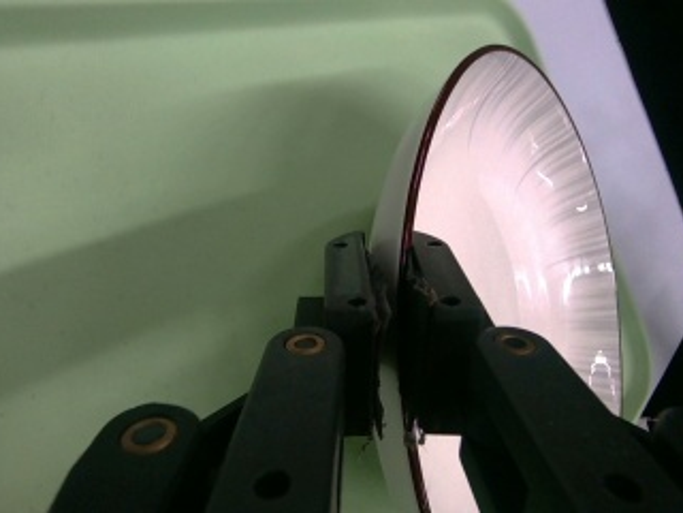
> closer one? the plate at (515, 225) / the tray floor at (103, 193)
the tray floor
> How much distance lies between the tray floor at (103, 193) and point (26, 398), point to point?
2 in
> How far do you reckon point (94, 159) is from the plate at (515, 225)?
7 in
